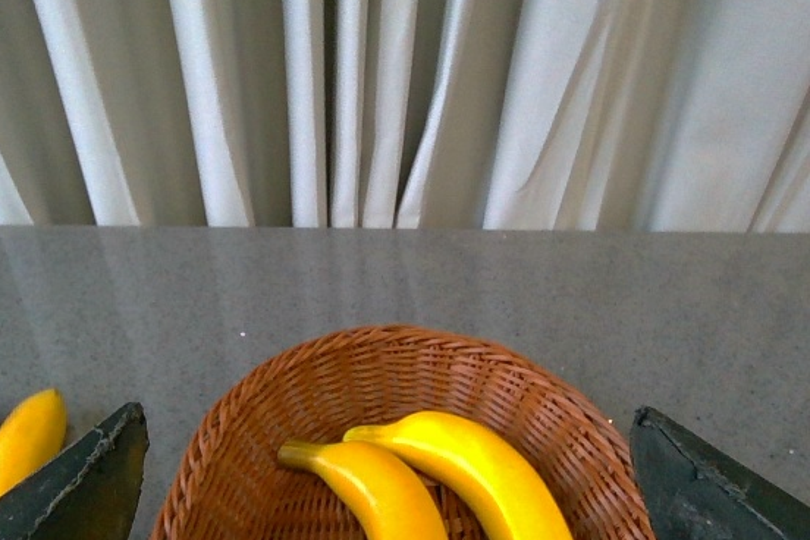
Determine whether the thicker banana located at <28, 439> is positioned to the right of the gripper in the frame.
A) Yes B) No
B
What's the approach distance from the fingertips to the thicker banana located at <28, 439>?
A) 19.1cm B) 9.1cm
A
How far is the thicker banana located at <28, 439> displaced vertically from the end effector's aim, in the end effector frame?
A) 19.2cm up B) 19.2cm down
B
